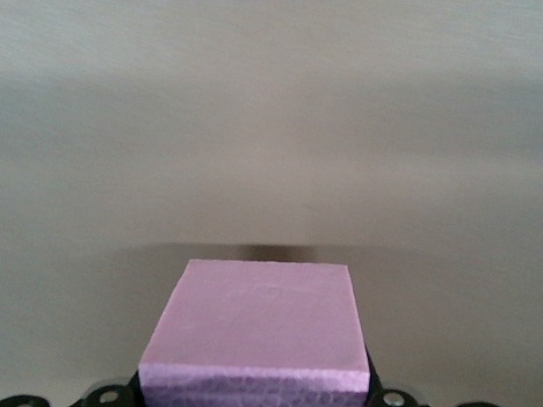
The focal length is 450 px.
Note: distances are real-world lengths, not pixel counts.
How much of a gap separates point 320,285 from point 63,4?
0.472 feet

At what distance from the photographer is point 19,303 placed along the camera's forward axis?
0.21 m

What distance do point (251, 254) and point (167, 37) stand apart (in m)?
0.10

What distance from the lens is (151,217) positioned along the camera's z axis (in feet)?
0.65

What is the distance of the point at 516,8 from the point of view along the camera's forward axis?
0.537ft

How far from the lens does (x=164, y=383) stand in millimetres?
113

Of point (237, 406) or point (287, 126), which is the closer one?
point (237, 406)

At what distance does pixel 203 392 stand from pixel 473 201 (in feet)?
0.44

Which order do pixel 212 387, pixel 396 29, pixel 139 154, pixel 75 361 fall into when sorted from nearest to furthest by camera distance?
pixel 212 387, pixel 396 29, pixel 139 154, pixel 75 361

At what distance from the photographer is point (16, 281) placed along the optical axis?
21.0 cm

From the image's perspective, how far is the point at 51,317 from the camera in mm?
214

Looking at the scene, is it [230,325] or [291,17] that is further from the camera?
[291,17]

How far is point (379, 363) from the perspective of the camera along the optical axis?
0.21 metres

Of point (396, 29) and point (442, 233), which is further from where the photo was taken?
point (442, 233)

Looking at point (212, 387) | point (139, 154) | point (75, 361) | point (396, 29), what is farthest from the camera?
point (75, 361)

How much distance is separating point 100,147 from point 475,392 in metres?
0.21

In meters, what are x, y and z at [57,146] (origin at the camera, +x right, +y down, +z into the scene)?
(-0.089, -0.024, 0.191)

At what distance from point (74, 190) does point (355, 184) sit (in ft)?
0.39

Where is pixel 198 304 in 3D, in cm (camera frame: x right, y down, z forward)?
(-2.2, 3.1, 13.7)

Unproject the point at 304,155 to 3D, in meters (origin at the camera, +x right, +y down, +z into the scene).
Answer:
(0.014, -0.020, 0.185)

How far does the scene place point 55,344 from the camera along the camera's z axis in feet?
0.72

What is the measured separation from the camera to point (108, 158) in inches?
7.51
